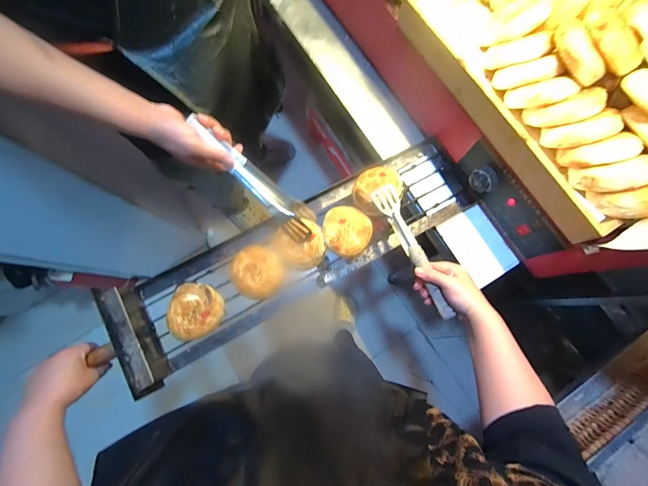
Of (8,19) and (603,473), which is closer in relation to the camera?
(8,19)

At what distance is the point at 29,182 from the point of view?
2.427 feet

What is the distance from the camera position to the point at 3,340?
4.818ft

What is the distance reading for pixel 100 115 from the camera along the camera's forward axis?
386 mm

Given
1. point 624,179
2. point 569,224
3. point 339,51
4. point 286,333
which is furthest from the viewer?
point 286,333

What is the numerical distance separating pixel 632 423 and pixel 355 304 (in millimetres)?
935

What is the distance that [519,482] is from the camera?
25.4cm

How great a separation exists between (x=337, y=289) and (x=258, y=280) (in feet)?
2.817

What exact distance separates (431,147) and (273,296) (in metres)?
0.472

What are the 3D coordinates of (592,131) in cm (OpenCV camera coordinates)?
(39.9, -16.5, 43.0)

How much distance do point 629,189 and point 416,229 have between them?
1.029 feet

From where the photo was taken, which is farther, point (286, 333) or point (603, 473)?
point (286, 333)

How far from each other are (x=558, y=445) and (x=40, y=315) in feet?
6.692

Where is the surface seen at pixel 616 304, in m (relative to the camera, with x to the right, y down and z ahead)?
(0.964, 0.203, 0.951)

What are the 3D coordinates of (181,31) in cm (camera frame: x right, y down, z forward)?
(-20.9, -30.9, 42.3)

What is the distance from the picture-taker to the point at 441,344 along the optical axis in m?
1.330

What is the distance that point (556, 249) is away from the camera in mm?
514

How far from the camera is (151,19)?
39.9 cm

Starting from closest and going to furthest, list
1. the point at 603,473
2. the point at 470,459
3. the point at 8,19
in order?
the point at 470,459, the point at 8,19, the point at 603,473

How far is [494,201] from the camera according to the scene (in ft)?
1.903

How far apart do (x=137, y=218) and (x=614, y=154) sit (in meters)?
1.282

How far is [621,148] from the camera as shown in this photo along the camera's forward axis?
1.372 ft
